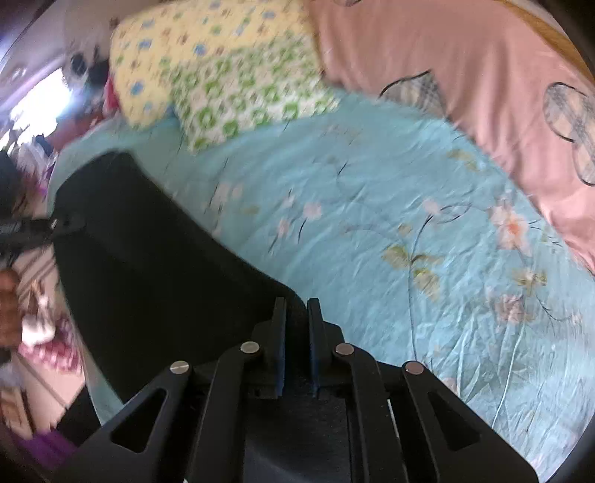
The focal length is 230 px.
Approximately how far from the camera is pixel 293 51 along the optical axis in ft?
1.27

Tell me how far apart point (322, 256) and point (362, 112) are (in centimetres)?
36.9

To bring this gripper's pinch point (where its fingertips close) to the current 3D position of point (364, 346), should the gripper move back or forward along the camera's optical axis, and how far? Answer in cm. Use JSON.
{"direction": "forward", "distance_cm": 5.8}

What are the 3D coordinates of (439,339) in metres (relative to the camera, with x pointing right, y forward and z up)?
(0.145, 0.182, -0.096)

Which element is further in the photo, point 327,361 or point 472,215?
point 472,215

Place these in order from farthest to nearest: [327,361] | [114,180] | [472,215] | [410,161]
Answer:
1. [410,161]
2. [472,215]
3. [114,180]
4. [327,361]

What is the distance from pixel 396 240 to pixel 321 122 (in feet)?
1.04

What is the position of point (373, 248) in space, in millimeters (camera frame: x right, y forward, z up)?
(88, 248, -4)

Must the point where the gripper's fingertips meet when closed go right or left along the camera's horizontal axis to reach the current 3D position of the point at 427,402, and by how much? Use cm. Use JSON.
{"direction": "right", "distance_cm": 3.7}

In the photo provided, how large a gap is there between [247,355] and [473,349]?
23.8cm

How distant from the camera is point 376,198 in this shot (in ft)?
0.96

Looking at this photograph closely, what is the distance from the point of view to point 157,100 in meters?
0.37

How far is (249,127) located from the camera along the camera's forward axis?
429 millimetres

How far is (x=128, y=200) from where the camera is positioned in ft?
0.60

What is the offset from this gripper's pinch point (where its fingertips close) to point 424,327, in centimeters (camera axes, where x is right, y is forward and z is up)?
(12.8, 6.2, -4.7)

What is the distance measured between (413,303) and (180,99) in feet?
1.77

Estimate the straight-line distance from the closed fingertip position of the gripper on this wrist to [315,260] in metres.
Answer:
0.12

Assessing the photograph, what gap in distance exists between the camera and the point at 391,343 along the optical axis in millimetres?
186

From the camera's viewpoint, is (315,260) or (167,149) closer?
(315,260)

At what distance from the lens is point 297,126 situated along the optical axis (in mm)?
423

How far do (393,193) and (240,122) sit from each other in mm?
328

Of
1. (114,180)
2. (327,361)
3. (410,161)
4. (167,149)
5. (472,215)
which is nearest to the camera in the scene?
(327,361)

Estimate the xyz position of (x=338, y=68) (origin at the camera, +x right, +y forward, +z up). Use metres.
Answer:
(0.110, 0.445, 0.444)

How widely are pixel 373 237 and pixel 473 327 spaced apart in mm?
162

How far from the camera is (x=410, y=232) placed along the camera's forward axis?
260mm

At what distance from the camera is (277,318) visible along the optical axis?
95mm

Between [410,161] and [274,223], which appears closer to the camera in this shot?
[274,223]
